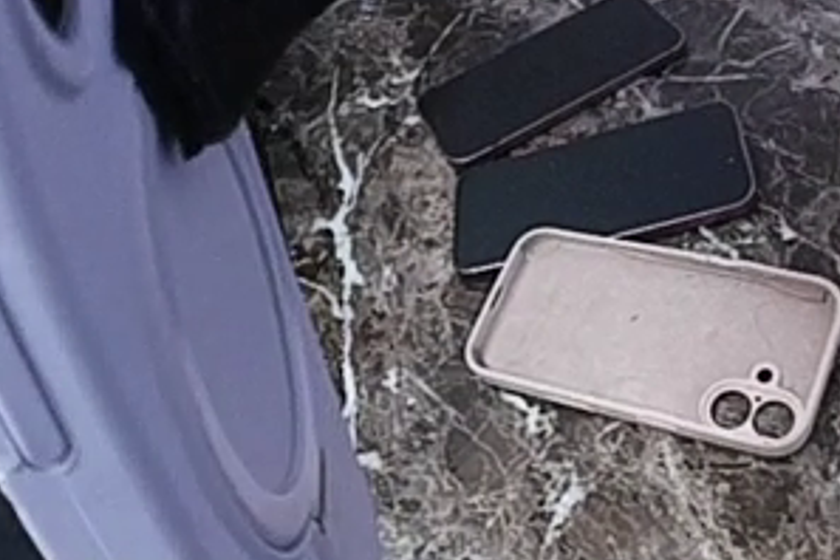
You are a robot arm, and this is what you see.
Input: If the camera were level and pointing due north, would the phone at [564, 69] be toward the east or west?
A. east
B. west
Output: A.
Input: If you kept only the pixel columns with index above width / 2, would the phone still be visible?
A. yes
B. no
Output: A.
